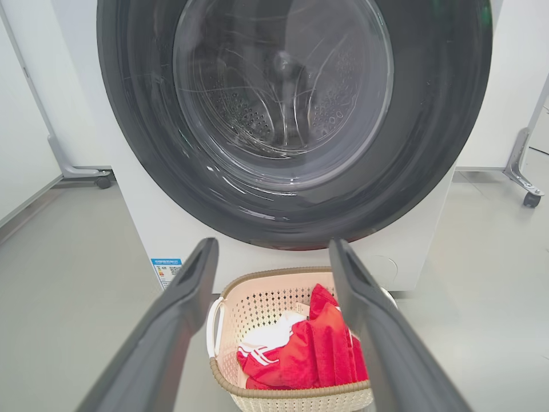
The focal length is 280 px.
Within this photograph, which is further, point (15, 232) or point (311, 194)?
point (15, 232)

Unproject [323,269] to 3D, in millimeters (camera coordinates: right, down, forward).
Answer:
(90, 117, 511)

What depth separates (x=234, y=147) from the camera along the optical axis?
0.472 m

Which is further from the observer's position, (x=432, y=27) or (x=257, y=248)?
(x=257, y=248)

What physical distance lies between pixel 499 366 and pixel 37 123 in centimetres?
135.2

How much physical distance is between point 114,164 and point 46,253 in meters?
0.531

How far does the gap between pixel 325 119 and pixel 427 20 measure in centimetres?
17.9

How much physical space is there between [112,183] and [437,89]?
114.2cm

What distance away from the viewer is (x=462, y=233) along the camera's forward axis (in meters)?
0.805

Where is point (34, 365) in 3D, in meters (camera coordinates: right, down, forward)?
(-0.451, 0.299, 0.512)

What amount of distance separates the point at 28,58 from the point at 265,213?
0.933m

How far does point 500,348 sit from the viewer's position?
1.662ft

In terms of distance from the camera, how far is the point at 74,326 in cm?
58.5

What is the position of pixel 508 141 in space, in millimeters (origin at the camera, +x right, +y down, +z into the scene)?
(838, -230, 956)

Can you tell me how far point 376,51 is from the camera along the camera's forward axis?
1.185 feet

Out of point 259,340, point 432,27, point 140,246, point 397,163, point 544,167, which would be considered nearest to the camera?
point 432,27

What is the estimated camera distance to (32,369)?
0.507m

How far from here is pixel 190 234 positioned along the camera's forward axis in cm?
53.4

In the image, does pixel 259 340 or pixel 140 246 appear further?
pixel 140 246

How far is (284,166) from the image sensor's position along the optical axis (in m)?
0.479

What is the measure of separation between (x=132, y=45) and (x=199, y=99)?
4.31 inches

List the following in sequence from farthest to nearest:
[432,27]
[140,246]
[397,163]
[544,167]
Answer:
[544,167] → [140,246] → [397,163] → [432,27]

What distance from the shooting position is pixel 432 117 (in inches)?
14.09
